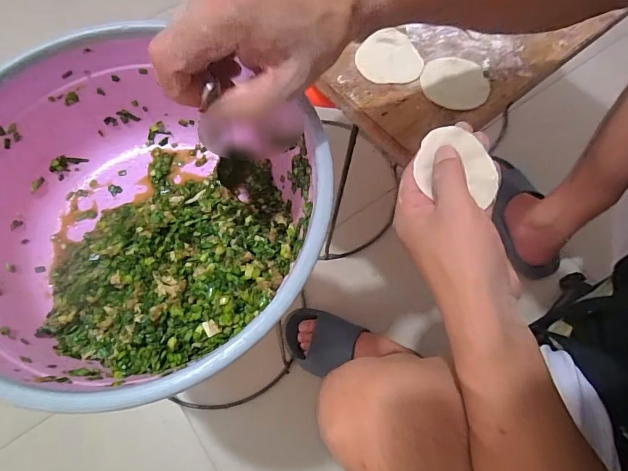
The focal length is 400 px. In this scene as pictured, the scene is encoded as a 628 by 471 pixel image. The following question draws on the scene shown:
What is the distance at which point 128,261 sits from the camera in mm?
310

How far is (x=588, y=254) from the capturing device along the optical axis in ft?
2.793

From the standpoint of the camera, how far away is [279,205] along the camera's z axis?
0.350 m

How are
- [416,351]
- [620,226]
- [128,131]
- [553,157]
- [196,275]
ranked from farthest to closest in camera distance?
[553,157]
[416,351]
[620,226]
[128,131]
[196,275]

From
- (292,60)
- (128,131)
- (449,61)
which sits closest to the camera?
(292,60)

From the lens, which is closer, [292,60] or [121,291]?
[292,60]

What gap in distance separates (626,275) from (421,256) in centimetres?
36.2

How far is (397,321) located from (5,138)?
0.667m

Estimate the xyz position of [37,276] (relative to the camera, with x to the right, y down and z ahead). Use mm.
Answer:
(-245, 36, 328)

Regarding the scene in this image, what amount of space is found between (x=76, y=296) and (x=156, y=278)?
0.226 ft

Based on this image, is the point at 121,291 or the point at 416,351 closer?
the point at 121,291

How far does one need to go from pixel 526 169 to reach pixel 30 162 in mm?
1166

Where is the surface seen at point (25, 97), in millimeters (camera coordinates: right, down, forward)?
(-241, -115, 314)

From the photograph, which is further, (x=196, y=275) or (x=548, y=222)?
(x=548, y=222)

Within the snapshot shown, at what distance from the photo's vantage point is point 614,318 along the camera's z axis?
46.0 cm

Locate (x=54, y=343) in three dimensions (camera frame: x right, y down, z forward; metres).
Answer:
(-0.204, 0.085, 0.290)

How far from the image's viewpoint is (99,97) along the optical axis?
1.151 feet

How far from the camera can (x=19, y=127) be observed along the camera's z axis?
320 mm

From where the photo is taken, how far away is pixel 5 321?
0.272 metres

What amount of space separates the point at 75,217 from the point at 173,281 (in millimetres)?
153

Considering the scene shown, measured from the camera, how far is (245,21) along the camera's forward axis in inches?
8.03

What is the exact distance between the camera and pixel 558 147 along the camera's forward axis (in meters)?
1.116

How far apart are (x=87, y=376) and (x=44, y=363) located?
0.033 metres
